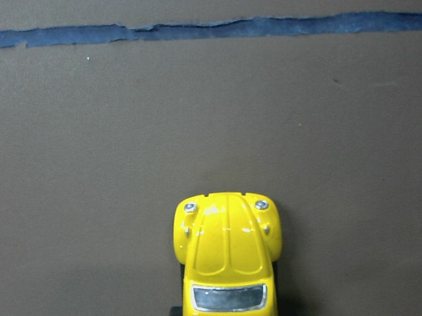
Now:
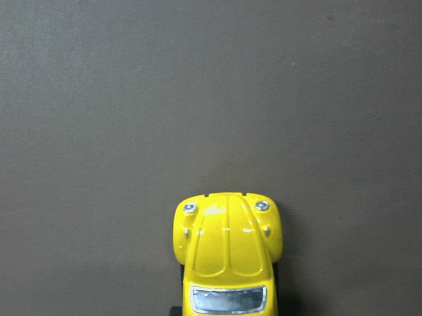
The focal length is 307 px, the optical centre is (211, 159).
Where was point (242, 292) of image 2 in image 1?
moved
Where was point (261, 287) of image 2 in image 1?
moved
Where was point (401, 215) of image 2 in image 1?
[407, 273]
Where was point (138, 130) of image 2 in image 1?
[147, 188]
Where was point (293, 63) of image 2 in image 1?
[299, 125]
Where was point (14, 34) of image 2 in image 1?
[25, 92]
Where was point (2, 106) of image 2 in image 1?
[13, 162]
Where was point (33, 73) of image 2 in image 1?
[44, 131]
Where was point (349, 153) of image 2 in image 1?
[355, 212]
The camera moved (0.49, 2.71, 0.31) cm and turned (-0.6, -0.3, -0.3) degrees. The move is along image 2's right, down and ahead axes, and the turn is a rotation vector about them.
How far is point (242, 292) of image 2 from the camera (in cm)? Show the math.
Same point in image 1: it moved, so can't triangulate
Depth ~ 10.9 cm
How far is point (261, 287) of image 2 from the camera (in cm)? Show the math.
Same point in image 1: it moved, so can't triangulate
Depth ~ 11.0 cm
